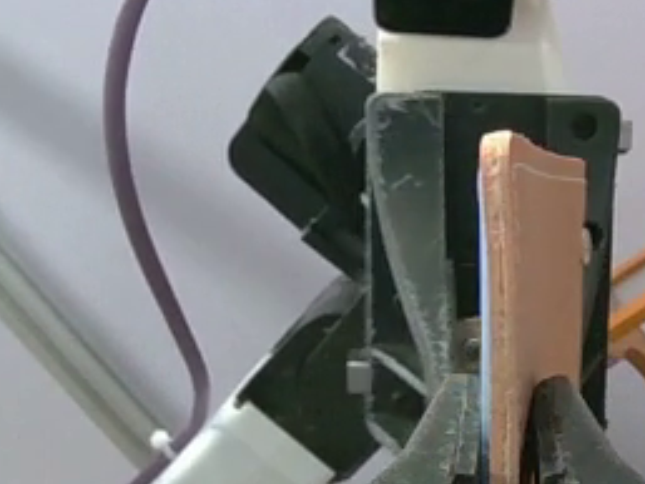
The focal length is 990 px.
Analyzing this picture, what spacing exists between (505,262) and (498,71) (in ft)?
0.609

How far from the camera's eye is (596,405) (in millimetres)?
291

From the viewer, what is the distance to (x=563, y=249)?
15.1 cm

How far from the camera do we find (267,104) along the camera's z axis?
14.43 inches

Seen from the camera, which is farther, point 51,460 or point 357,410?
point 51,460

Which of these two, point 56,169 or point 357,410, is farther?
point 56,169

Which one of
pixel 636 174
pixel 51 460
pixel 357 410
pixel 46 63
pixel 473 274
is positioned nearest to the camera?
pixel 473 274

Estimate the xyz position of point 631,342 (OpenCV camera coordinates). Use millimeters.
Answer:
(188, 61, 580)

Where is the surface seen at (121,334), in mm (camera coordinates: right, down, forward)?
(-148, 71, 786)

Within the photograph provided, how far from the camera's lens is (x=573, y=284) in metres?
0.156

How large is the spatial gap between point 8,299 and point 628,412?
0.460 metres

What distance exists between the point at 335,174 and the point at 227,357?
42.7cm

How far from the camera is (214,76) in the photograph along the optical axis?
2.345ft

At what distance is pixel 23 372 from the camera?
1.012m

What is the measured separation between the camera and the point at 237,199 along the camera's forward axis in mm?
734

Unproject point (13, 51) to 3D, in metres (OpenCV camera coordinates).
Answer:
(-0.209, -0.131, 0.745)

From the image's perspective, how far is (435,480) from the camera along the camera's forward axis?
0.099 m

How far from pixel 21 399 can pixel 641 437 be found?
0.616 meters

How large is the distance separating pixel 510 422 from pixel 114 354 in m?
0.701

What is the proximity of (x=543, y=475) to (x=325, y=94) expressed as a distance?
27.5 centimetres

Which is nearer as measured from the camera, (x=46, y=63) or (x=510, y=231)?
(x=510, y=231)

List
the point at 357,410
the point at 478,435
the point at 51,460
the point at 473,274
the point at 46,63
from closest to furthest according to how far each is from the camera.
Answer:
1. the point at 478,435
2. the point at 473,274
3. the point at 357,410
4. the point at 46,63
5. the point at 51,460

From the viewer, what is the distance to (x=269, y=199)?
15.30 inches
